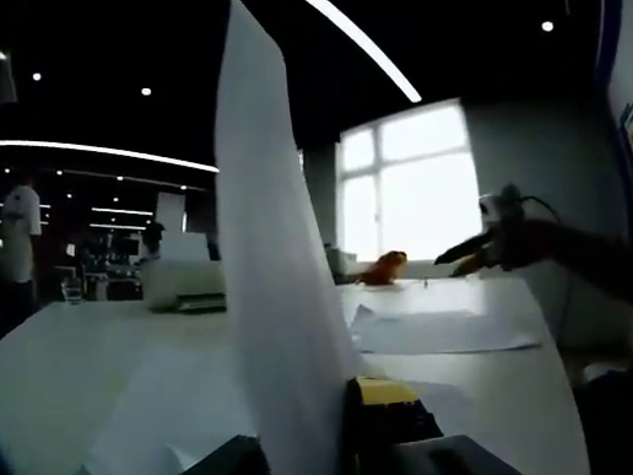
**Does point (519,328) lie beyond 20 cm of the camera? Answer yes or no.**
yes

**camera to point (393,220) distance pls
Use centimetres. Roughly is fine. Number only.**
269

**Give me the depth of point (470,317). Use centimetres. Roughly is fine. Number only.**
47

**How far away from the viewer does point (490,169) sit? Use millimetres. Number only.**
1972

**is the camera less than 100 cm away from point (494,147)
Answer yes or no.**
no

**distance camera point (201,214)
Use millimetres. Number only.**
5925

